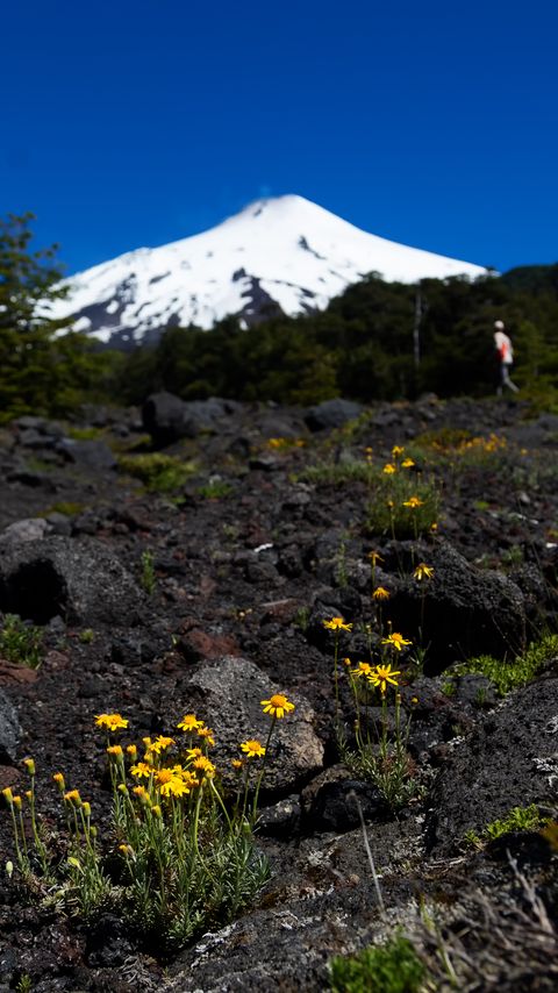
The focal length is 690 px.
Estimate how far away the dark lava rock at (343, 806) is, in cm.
321.1
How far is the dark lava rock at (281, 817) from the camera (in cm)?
330.3
